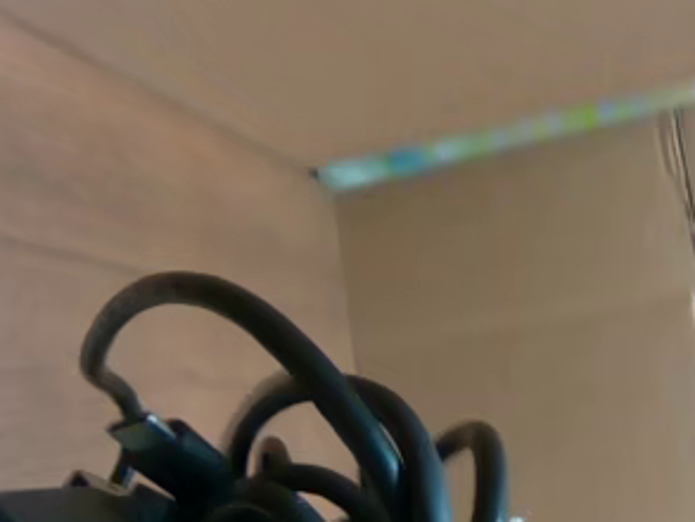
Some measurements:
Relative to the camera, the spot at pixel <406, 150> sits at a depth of 96.5 cm.
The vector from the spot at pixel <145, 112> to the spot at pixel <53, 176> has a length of 14.3 cm.
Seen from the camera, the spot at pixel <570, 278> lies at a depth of 89.3 cm.
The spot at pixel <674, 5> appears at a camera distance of 66.9 cm.
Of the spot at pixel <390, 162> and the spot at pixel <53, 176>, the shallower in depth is the spot at pixel <53, 176>.
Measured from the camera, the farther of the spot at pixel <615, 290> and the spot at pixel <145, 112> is the spot at pixel <615, 290>.
